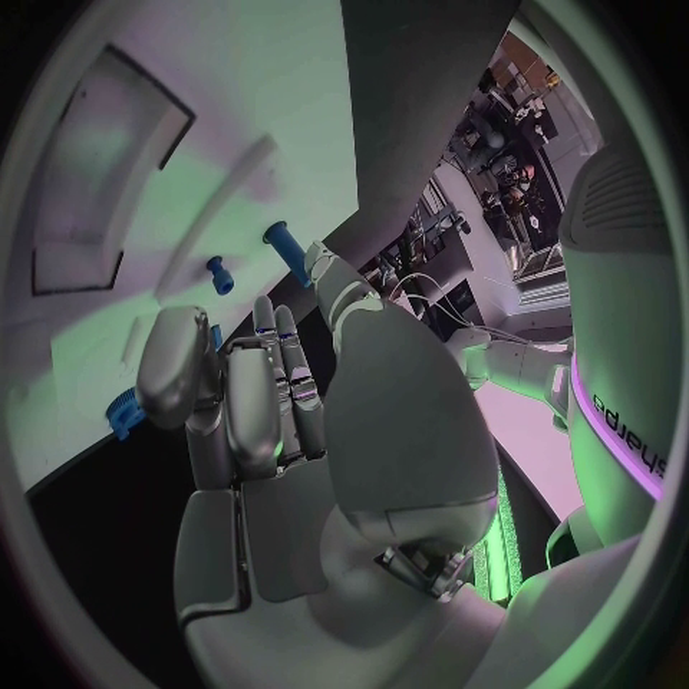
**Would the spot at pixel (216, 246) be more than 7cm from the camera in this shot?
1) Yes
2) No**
1)

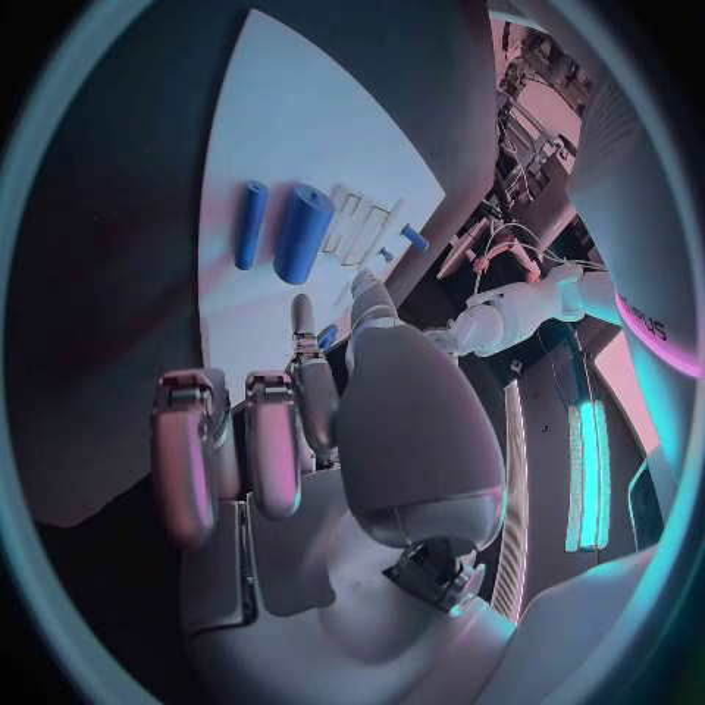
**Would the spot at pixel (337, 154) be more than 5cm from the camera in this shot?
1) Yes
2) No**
1)

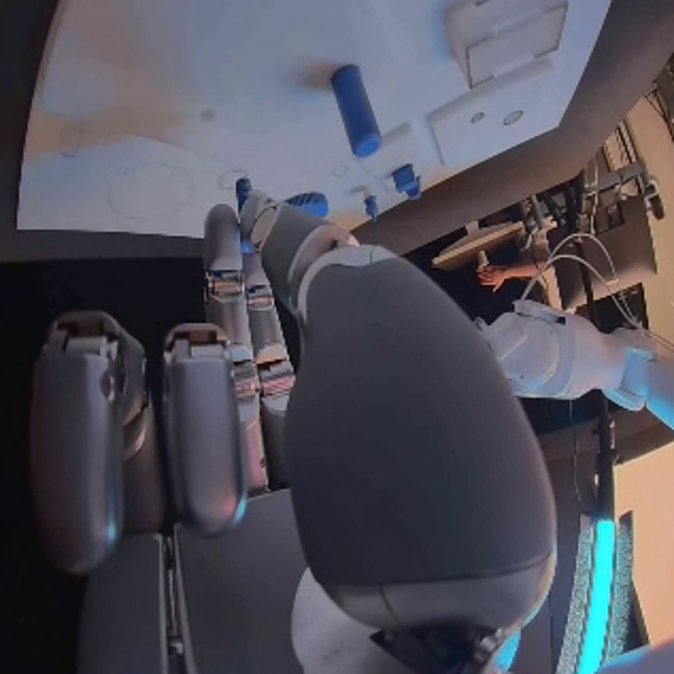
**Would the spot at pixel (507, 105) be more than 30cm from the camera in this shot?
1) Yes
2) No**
2)

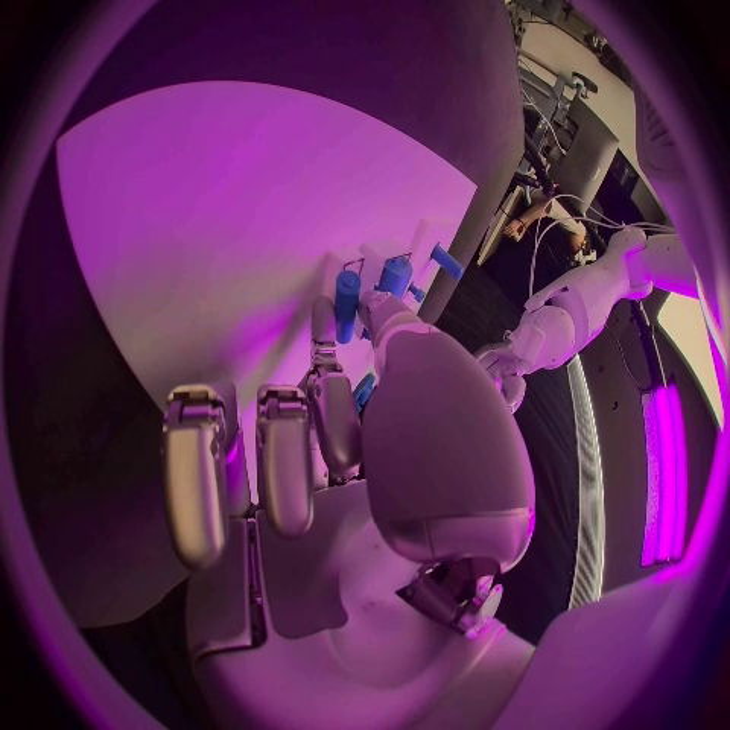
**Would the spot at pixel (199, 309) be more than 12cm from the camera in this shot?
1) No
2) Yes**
1)

